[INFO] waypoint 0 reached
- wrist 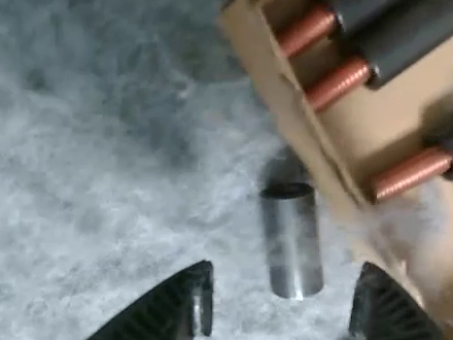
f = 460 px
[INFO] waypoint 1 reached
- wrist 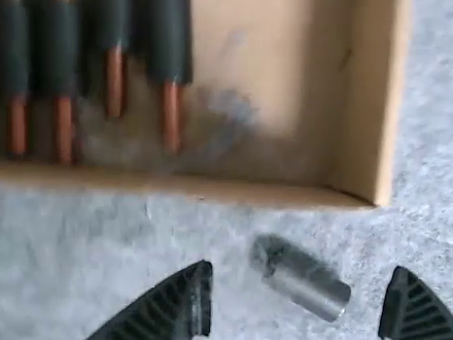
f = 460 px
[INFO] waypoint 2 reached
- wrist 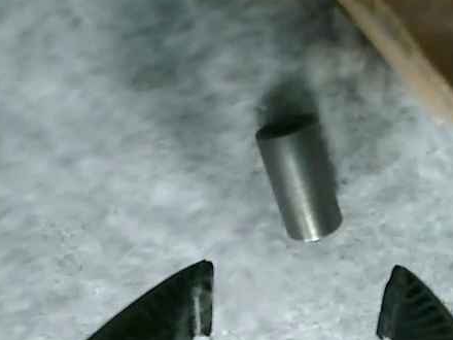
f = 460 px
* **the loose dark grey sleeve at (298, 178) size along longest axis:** 0.038 m
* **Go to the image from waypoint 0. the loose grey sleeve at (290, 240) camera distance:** 0.152 m
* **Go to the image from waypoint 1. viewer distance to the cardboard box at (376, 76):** 0.165 m
